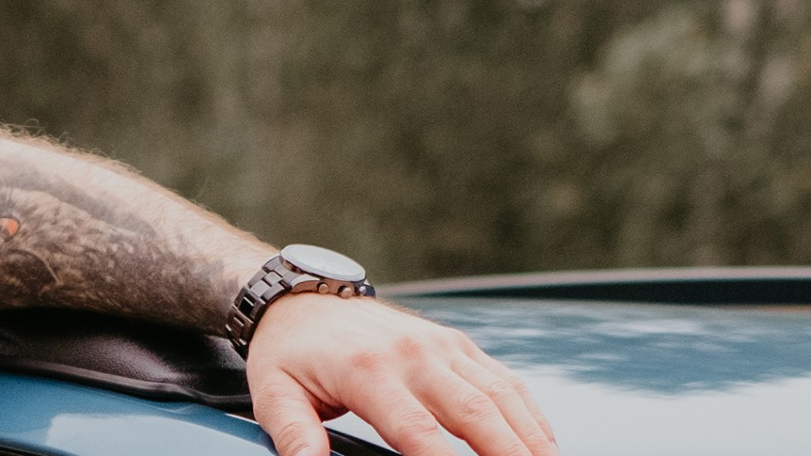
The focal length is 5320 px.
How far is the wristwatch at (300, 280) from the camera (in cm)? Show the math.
Edges: (224, 334), (360, 267)
Real span ≈ 6.8 cm
Apparent span = √((360 - 224)² + (334 - 267)²) = 152 px
Depth = focal length · real span / apparent span = 5320 · 6.8 / 152 = 238.0 cm
